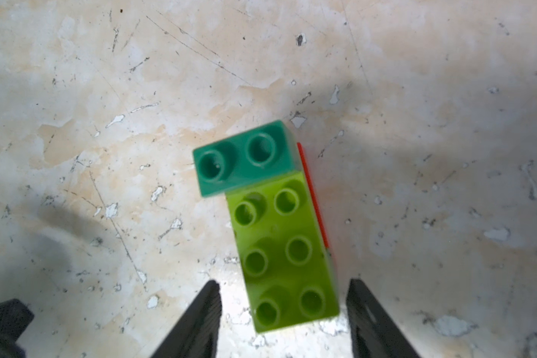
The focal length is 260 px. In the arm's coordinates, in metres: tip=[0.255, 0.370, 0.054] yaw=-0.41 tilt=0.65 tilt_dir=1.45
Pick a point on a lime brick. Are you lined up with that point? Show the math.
Lime brick: pixel (285, 254)
Spot straight below the gripper: (277, 294)
Offset right in the picture: about 0.004 m
Offset up in the picture: about 0.015 m
Picture right, in the arm's axes = (cos(yaw), sin(yaw)) = (cos(-0.41), sin(-0.41)) = (0.917, -0.399)
Picture up, in the arm's axes = (-sin(yaw), cos(yaw)) = (0.399, 0.917)
Move = offset right * picture right + offset up * picture up = 0.004 * (0.917, -0.399) + 0.015 * (0.399, 0.917) = (0.010, 0.012) m
Goal = tip + move = (0.255, 0.370) + (0.010, 0.012) = (0.265, 0.382) m
Length of the move = sqrt(0.010^2 + 0.012^2) = 0.016 m
Lined up (within 0.02 m)? 0.016 < 0.02, so yes
